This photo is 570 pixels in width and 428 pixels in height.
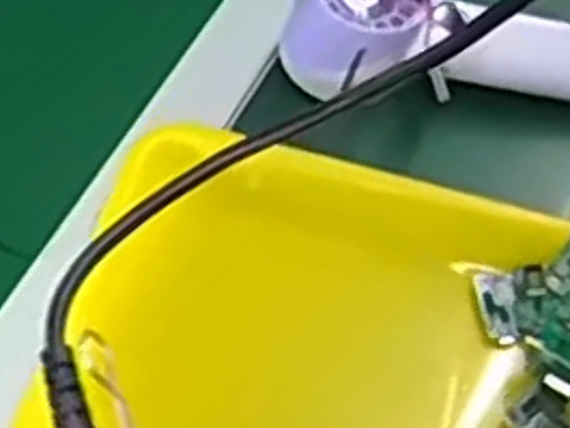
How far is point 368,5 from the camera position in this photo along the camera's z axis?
59.4 centimetres

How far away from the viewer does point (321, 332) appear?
59.6 centimetres

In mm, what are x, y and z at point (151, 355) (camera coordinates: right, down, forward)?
(-63, 66, 591)

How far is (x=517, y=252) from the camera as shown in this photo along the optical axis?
1.852 ft

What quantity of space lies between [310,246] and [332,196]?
0.029m

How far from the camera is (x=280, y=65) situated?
624 millimetres

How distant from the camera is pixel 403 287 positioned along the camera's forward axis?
1.903 feet

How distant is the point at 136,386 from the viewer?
1.960 feet

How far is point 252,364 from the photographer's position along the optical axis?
0.603m

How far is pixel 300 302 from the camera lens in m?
0.584

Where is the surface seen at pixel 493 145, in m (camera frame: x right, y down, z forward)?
(0.108, -0.036, 0.648)

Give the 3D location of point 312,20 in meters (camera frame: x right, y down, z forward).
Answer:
(0.013, -0.092, 0.590)

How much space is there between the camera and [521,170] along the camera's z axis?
654 mm
